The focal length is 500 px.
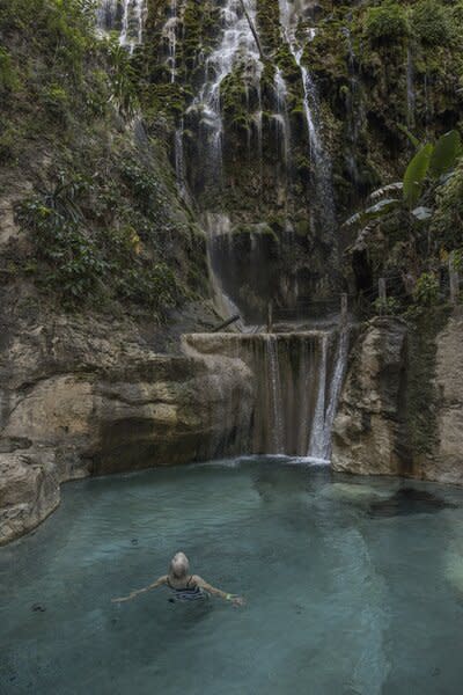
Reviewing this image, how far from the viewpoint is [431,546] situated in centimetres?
594

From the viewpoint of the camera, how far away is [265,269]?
720 inches

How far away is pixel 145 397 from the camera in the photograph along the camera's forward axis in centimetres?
941

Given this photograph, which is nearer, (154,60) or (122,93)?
(122,93)

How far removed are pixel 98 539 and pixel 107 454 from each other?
9.77 feet

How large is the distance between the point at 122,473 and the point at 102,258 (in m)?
4.48

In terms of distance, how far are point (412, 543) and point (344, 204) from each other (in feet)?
50.7

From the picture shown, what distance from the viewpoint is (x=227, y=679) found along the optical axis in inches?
146

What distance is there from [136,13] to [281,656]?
85.7 ft

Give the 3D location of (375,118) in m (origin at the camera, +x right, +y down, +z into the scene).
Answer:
(5.64, -8.95, 19.53)

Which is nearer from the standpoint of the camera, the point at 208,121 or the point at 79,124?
the point at 79,124

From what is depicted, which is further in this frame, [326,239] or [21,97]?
[326,239]

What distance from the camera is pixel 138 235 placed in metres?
11.9

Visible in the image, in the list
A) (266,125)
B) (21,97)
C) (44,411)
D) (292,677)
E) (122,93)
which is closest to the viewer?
(292,677)

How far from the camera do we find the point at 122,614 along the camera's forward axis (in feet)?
15.0

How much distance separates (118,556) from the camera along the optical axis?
229 inches

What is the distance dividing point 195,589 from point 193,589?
1cm

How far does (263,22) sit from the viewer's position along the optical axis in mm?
22734

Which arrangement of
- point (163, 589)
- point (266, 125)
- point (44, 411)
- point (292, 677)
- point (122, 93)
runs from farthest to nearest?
point (266, 125), point (122, 93), point (44, 411), point (163, 589), point (292, 677)

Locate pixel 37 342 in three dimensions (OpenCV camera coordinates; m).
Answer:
(-3.39, -0.09, 8.73)

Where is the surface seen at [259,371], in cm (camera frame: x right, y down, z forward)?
(65, 54, 1141)

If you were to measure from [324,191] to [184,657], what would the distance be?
17817mm

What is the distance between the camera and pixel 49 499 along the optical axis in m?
7.05
